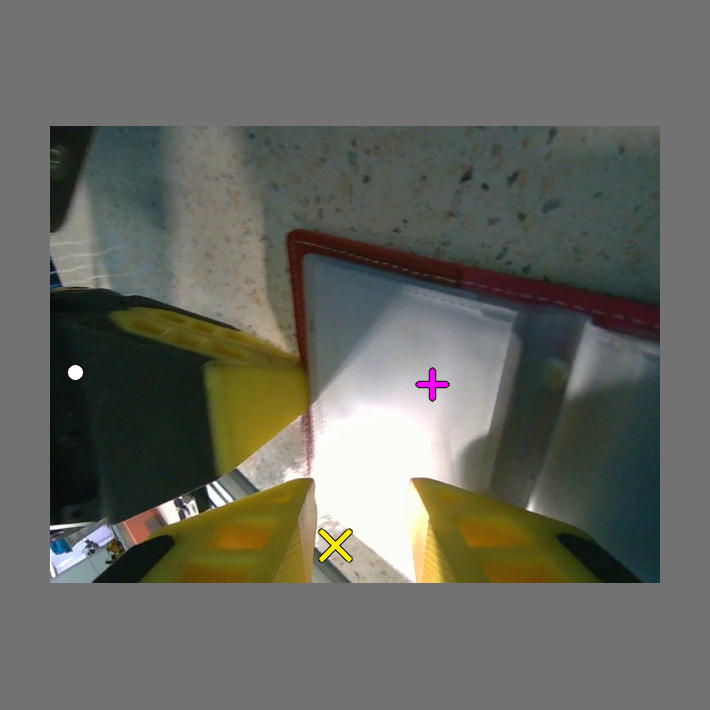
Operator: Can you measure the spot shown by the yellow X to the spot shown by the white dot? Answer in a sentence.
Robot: I'd say 13 cm.
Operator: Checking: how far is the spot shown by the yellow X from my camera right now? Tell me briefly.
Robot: Somewhere near 17 cm.
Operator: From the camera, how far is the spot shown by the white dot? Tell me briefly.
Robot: Looks like 9 cm.
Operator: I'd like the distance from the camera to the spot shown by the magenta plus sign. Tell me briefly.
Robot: 9 cm from the camera.
